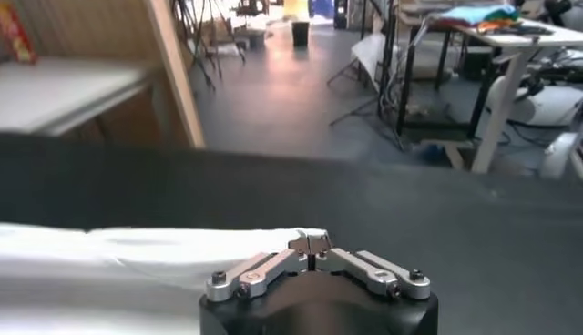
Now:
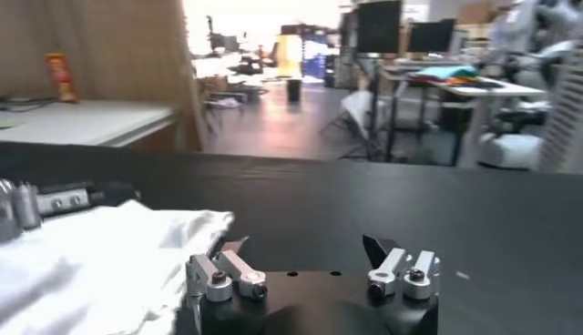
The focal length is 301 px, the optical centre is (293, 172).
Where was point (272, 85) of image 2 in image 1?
[278, 28]
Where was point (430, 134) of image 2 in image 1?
[450, 84]
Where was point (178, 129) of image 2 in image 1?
[155, 95]
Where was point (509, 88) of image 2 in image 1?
[556, 35]
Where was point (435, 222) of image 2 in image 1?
[466, 289]
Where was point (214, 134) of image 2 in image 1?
[213, 88]
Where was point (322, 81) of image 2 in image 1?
[333, 22]
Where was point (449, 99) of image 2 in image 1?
[475, 43]
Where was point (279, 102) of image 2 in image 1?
[284, 48]
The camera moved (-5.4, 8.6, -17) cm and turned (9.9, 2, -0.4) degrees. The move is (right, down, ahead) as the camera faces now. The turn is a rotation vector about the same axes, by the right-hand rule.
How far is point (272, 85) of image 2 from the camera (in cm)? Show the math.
Same point in image 1: (278, 28)
Lens distortion: small
With the camera's turn undone = (278, 28) rotated by (-9.9, -2, 0.4) degrees = (269, 87)
Parallax in x = 269 - 272 = -3 px, too small to triangulate
Depth ≈ 624.4 cm
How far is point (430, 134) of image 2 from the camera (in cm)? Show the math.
Same point in image 1: (450, 84)
Lens distortion: small
With the camera's turn undone = (450, 84) rotated by (-9.9, -2, 0.4) degrees = (432, 140)
Parallax in y = 140 - 134 = 6 px, too small to triangulate
Depth ≈ 336.0 cm
